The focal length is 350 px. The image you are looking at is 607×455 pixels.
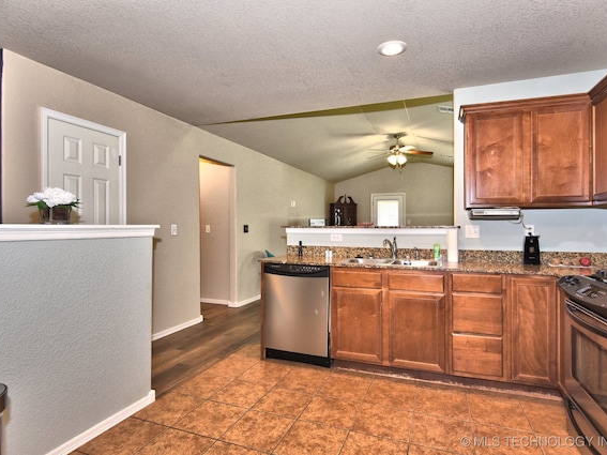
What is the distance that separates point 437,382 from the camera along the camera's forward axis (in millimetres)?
2669

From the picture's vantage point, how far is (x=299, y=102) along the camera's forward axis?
3.39m

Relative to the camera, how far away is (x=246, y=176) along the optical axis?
5354 millimetres

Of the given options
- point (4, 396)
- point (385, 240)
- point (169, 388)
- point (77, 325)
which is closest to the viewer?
point (4, 396)

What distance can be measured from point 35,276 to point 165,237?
2.11 meters

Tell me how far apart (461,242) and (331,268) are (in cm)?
119

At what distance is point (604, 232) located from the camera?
2685mm

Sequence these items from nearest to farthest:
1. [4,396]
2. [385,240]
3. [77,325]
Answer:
[4,396] → [77,325] → [385,240]

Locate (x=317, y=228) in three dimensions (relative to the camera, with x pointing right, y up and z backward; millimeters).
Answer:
(144, -11, -3527)

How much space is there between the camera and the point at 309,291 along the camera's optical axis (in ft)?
9.65

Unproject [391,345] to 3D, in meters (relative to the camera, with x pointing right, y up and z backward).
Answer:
(0.69, -0.92, -2.73)

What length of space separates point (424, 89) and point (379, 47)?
0.92 m

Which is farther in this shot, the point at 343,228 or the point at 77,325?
the point at 343,228

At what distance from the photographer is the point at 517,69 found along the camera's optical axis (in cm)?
263

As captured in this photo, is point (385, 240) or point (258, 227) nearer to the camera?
point (385, 240)

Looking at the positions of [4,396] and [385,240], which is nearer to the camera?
[4,396]

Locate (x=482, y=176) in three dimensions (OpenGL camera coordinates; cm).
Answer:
(142, 41, -274)

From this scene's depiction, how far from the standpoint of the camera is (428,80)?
9.37ft

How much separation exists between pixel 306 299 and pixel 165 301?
178cm

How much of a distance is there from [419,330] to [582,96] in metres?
2.07

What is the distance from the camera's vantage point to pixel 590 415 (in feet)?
5.43

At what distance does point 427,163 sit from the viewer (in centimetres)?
859

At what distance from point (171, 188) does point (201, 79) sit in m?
1.46
